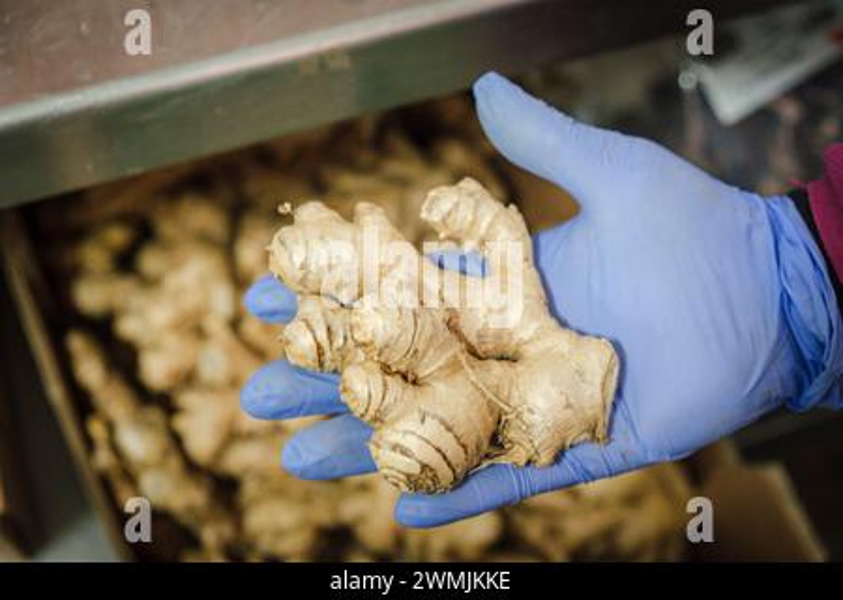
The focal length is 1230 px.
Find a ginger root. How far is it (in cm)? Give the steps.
Location: (443, 340)
Edge pixels: (285, 227), (604, 437)
Size in pixels = √((604 − 285)² + (437 − 227)²) = 382 px
Real size ≈ 12.8 cm
Distance = focal length × real size ÷ size in pixels = 1230 × 12.8 ÷ 382 = 41.2 cm
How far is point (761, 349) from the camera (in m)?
0.450
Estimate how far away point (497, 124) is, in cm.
45.1
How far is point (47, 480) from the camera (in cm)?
52.6
